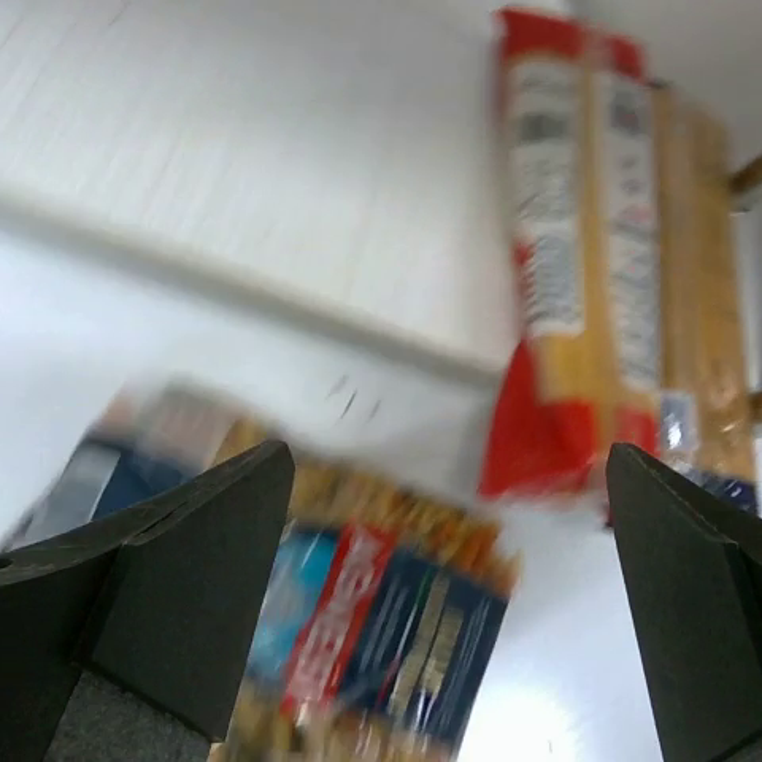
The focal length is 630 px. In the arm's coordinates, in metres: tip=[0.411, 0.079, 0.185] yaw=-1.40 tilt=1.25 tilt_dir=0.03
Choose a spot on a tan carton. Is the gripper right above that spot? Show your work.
Tan carton: at (704, 286)
Going straight down, the gripper lands at: (345, 516)
Error right in the image ≈ 0.174 m
Error up in the image ≈ 0.124 m
Image right, in the arm's axes = (cos(yaw), sin(yaw)) = (cos(-1.40), sin(-1.40)) = (0.170, -0.985)
Image up, in the arm's axes = (-sin(yaw), cos(yaw)) = (0.985, 0.170)
Move = error right * image right + error up * image up = 0.174 * (0.170, -0.985) + 0.124 * (0.985, 0.170) = (0.152, -0.150) m
Goal = tip + move = (0.411, 0.079) + (0.152, -0.150) = (0.563, -0.071) m
Length of the move = sqrt(0.152^2 + (-0.150)^2) = 0.214 m
Lined up (within 0.02 m)? 0.214 >= 0.02, so no
